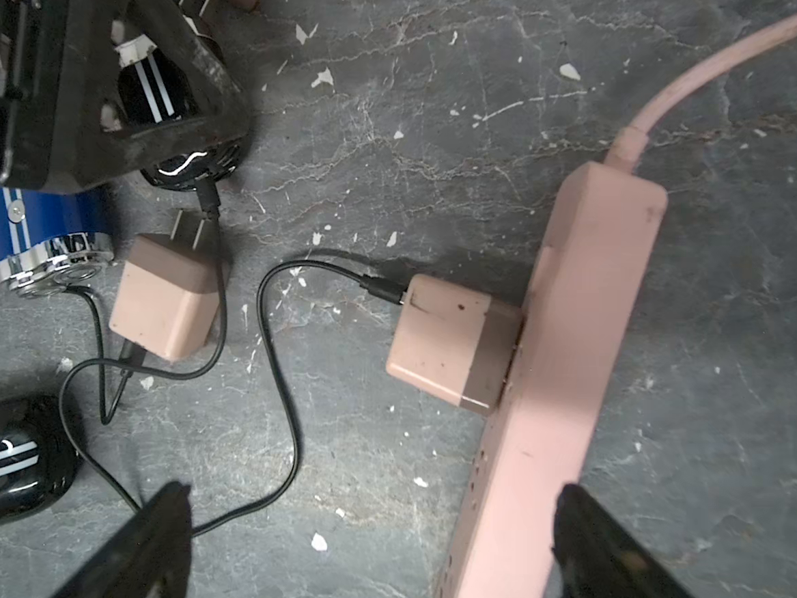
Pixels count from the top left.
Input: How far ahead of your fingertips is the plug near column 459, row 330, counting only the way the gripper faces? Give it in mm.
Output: About 82 mm.
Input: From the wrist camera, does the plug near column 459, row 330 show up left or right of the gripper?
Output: Right.
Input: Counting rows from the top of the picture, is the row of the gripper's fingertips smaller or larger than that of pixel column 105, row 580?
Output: Smaller.
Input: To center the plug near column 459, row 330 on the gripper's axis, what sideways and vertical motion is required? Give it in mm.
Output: Right by 30 mm, down by 20 mm.
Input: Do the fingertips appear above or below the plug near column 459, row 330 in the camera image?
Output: Below.
